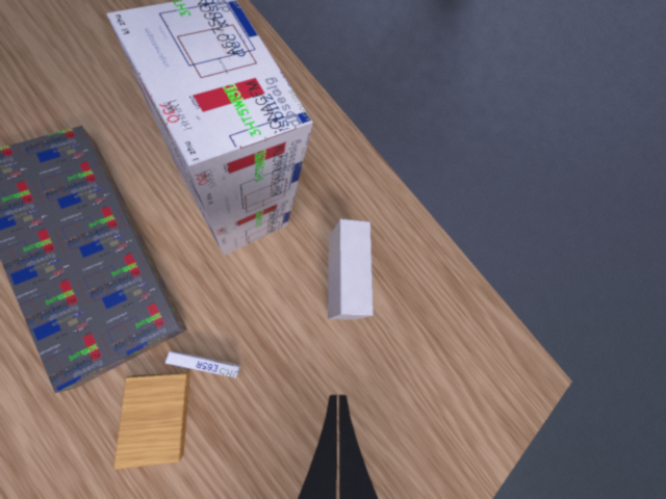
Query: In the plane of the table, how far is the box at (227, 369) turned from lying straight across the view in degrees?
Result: approximately 12°
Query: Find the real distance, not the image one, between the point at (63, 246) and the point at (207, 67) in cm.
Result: approximately 21.7 centimeters
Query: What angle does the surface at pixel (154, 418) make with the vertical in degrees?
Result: approximately 90°
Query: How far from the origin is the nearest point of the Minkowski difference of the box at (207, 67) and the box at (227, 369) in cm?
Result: approximately 10.4 centimeters
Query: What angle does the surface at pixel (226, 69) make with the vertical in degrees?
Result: approximately 90°
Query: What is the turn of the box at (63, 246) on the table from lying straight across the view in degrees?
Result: approximately 59°
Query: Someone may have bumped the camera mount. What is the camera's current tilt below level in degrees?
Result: approximately 69°
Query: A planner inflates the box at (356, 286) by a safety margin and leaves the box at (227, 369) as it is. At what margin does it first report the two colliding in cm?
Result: approximately 10.1 centimeters
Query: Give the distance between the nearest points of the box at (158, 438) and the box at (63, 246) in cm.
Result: approximately 1.4 centimeters
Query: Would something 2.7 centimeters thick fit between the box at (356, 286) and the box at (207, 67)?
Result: yep
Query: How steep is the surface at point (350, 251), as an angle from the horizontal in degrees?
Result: approximately 0°
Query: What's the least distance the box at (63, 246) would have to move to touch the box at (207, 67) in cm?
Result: approximately 6.3 centimeters
